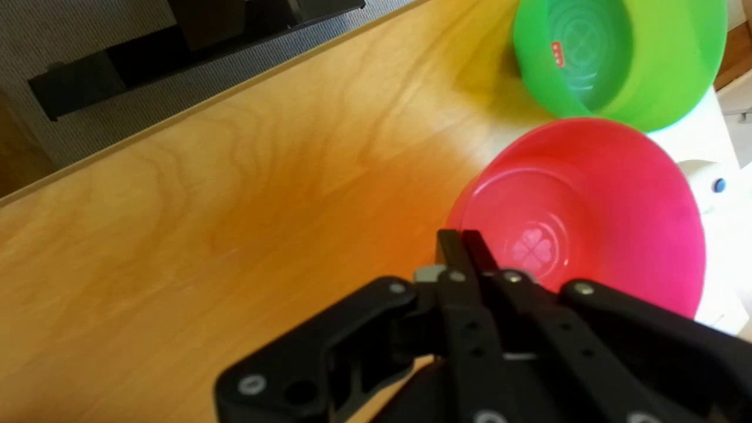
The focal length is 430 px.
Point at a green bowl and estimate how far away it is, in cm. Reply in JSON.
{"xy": [620, 56], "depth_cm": 26.9}
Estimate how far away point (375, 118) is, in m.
0.232
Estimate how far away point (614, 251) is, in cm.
20.6
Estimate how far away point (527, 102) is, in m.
0.259
